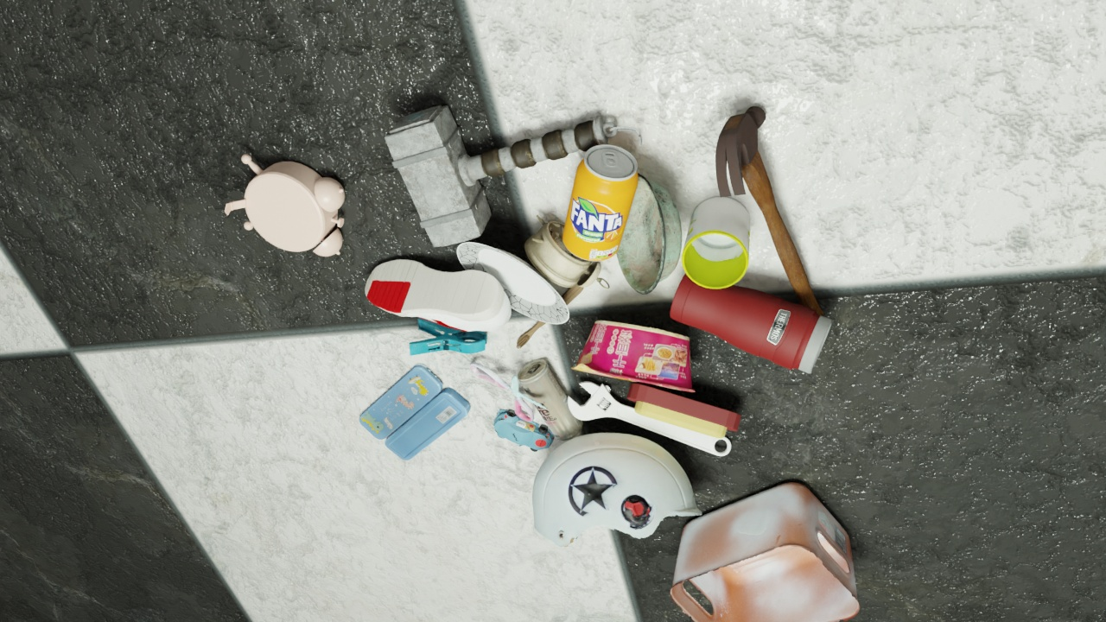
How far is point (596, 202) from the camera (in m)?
0.988
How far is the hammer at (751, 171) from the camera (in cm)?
101.5
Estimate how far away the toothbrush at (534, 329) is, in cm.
121.6
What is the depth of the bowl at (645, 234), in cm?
103.8
